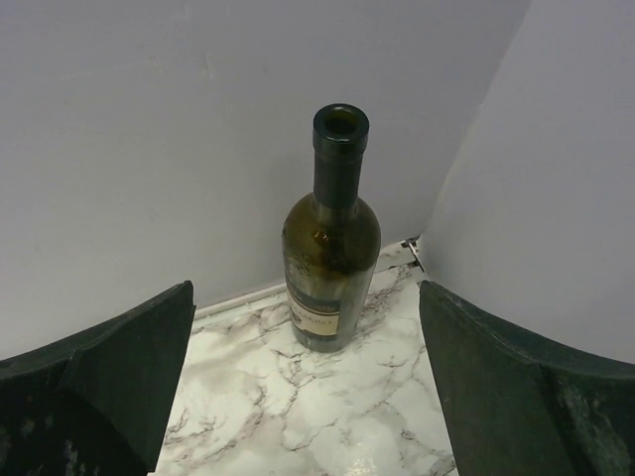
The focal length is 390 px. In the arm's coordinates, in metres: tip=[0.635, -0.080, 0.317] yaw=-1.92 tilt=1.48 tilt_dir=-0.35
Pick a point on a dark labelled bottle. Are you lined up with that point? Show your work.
Dark labelled bottle: pixel (331, 235)
Going straight down, the gripper lands at: (308, 426)
Gap right in the picture ≈ 0.015 m
Gap up in the picture ≈ 0.083 m
Picture right, in the arm's axes = (cos(yaw), sin(yaw)) = (cos(-1.92), sin(-1.92)) = (-0.342, -0.940)
Picture up, in the arm's axes = (-sin(yaw), cos(yaw)) = (0.940, -0.342)
Move = gap right · picture right + gap up · picture up = 0.015 · (-0.342, -0.940) + 0.083 · (0.940, -0.342) = (0.073, -0.042) m
Goal = tip + move = (0.635, -0.080) + (0.073, -0.042) = (0.708, -0.122) m
Distance to move = √(0.073² + (-0.042)²) = 0.084 m
Lined up (within 0.02 m)? 0.084 ≥ 0.02, so no
